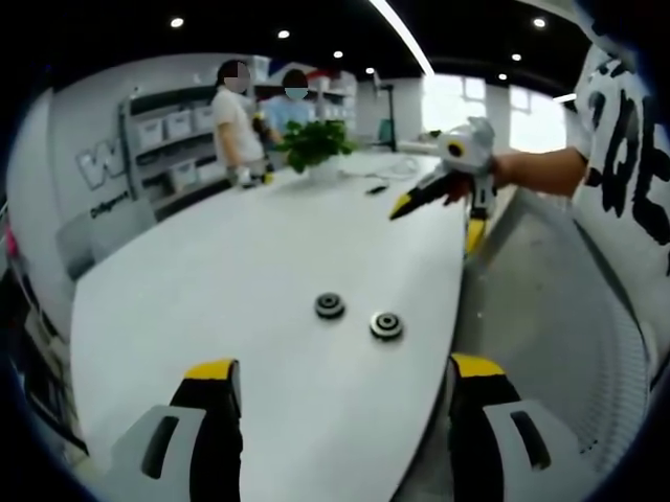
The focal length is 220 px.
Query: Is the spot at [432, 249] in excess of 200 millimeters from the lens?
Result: Yes.
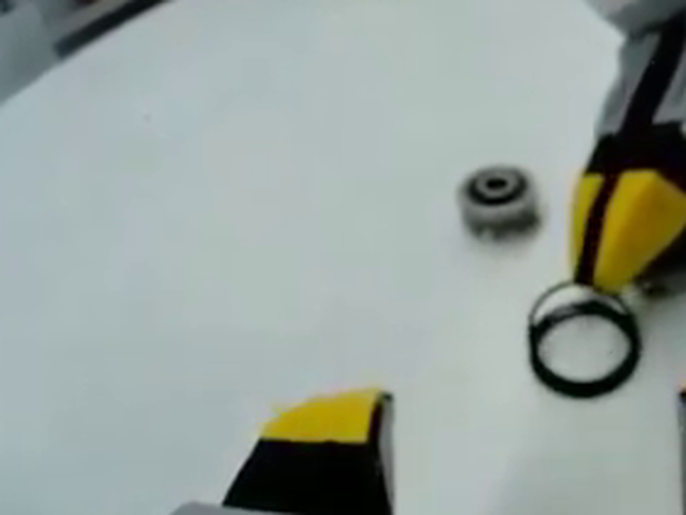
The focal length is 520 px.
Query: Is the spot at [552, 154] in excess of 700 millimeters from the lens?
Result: No.
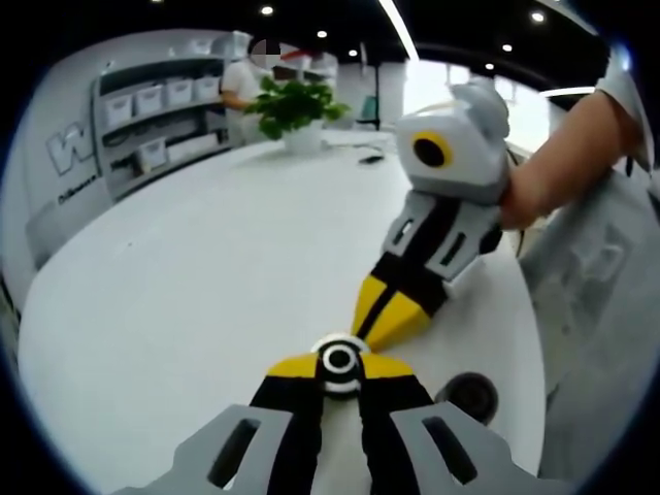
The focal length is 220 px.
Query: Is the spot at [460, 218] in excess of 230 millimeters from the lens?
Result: No.
